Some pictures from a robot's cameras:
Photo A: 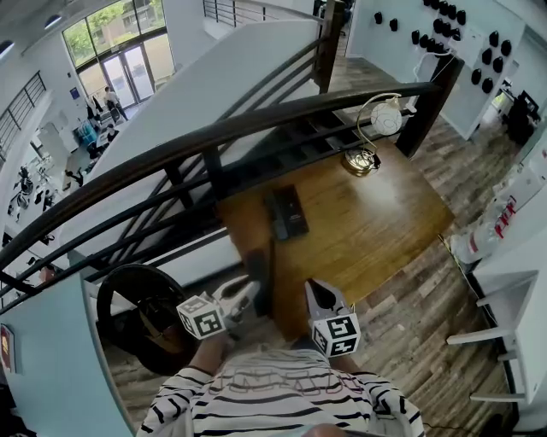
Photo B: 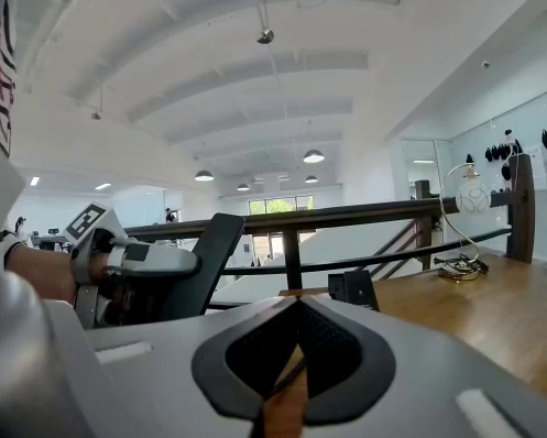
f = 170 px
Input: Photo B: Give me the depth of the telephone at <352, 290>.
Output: 1.3 feet
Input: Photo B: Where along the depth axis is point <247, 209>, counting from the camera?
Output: 21.0 feet
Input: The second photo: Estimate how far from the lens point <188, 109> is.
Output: 11.4 feet
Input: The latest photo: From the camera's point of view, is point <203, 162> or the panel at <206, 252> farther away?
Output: point <203, 162>
